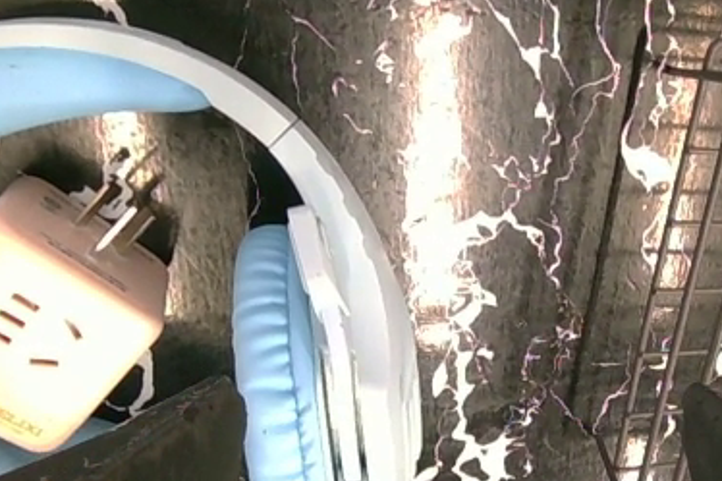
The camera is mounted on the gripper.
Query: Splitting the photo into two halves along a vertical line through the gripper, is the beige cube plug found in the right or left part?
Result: left
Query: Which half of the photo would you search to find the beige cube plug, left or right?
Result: left
